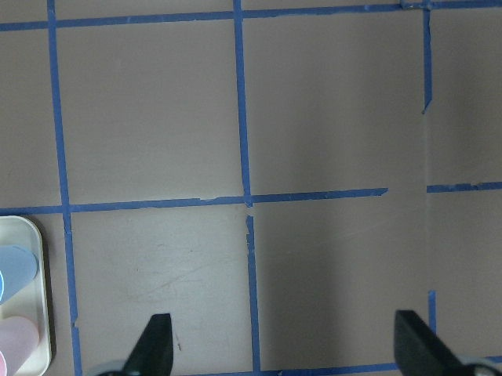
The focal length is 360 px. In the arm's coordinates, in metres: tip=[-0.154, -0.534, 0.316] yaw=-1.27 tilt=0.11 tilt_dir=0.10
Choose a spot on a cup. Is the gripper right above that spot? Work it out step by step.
Cup: at (18, 262)
Spot straight below the gripper: (259, 230)
Gap right in the picture ≈ -0.297 m
Gap up in the picture ≈ -0.026 m
Picture right, in the arm's axes = (cos(yaw), sin(yaw)) = (cos(-1.27), sin(-1.27)) = (0.296, -0.955)
Picture up, in the arm's axes = (-sin(yaw), cos(yaw)) = (0.955, 0.296)
Move = gap right × picture right + gap up × picture up = -0.297 × (0.296, -0.955) + (-0.026) × (0.955, 0.296) = (-0.113, 0.276) m
Target = tip + move = (-0.154, -0.534) + (-0.113, 0.276) = (-0.267, -0.258) m
Distance to move = √((-0.113)² + 0.276²) = 0.298 m
Lined up (within 0.02 m)? 0.298 ≥ 0.02, so no
